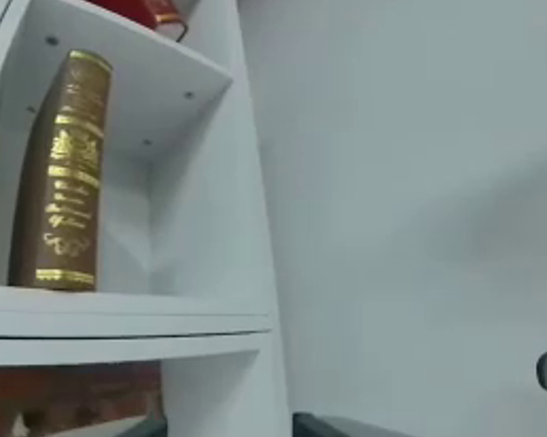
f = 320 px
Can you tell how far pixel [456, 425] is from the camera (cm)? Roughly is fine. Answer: 42 centimetres.
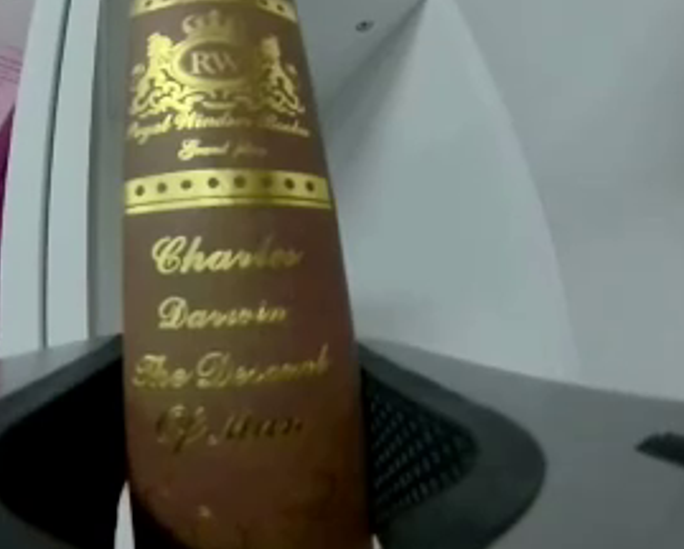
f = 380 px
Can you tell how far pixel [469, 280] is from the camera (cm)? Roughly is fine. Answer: 31 centimetres.
